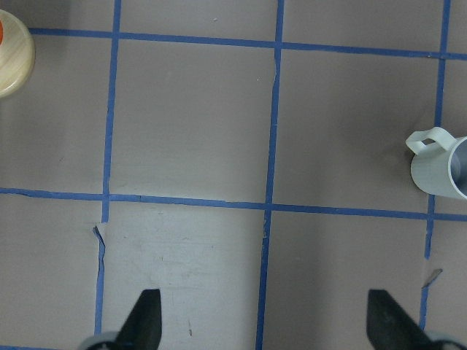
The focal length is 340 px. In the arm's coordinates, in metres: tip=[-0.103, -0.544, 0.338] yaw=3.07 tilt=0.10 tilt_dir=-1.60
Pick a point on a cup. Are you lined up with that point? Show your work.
Cup: at (438, 168)
Going straight down, the gripper lands at: (245, 214)
Error right in the image ≈ 0.246 m
Error up in the image ≈ 0.066 m
Image right, in the arm's axes = (cos(yaw), sin(yaw)) = (cos(3.07), sin(3.07)) = (-0.997, 0.072)
Image up, in the arm's axes = (-sin(yaw), cos(yaw)) = (-0.072, -0.997)
Move = error right × image right + error up × image up = 0.246 × (-0.997, 0.072) + 0.066 × (-0.072, -0.997) = (-0.250, -0.048) m
New position = tip + move = (-0.103, -0.544) + (-0.250, -0.048) = (-0.353, -0.592) m
Length of the move = √((-0.250)² + (-0.048)²) = 0.255 m
Lined up (within 0.02 m)? 0.255 ≥ 0.02, so no
